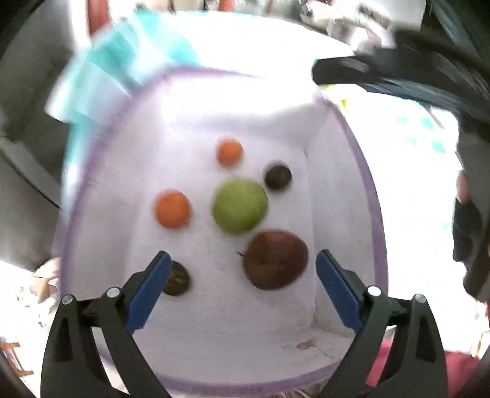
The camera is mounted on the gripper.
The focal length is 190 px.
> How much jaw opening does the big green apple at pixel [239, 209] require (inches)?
2.5 in
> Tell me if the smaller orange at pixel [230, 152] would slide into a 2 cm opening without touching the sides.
No
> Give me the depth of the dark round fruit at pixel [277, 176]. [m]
0.250 m
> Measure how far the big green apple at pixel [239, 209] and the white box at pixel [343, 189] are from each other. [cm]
12.4 cm
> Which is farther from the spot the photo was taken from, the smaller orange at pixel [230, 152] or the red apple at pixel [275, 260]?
The smaller orange
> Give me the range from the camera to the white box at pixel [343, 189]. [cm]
20.2 cm
